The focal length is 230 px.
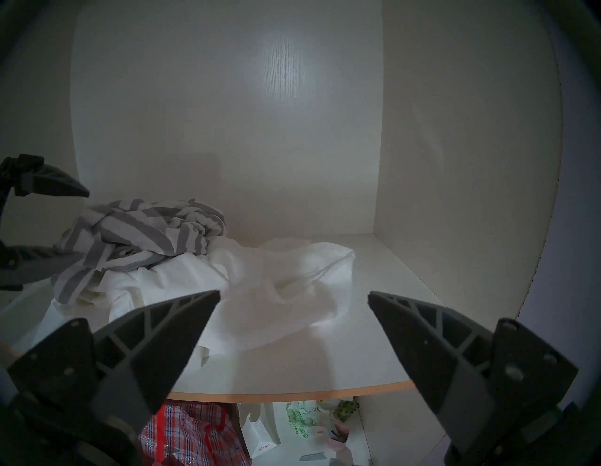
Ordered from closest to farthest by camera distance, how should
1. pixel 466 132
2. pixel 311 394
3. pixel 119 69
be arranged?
1. pixel 311 394
2. pixel 466 132
3. pixel 119 69

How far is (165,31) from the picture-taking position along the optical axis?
50.0 cm

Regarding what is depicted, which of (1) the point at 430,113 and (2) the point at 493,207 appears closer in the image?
(2) the point at 493,207

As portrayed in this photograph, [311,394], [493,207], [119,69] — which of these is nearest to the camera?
[311,394]

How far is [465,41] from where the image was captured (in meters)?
0.271

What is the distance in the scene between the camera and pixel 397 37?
1.549 ft

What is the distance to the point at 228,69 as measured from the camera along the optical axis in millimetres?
554

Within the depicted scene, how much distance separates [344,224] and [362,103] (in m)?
0.353

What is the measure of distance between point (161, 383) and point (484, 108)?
43.4cm

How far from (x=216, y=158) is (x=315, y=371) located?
58.4 cm

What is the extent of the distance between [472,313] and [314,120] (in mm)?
568

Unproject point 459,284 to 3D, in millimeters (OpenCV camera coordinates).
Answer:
(272, 91, 353)

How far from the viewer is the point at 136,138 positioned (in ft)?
1.971

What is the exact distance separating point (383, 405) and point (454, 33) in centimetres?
88.7

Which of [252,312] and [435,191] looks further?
[435,191]

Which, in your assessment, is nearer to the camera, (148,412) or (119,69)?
(148,412)

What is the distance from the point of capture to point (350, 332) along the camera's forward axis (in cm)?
33.4

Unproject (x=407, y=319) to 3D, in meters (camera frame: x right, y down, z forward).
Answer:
(0.040, 0.033, 0.079)

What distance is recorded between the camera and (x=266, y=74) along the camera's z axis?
0.565 metres

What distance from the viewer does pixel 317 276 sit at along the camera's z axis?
404 millimetres

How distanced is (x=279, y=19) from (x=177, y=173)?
50.5 centimetres

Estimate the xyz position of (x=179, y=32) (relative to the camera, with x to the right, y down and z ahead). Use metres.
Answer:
(-0.315, -0.530, 0.506)

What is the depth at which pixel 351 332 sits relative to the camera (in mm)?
334
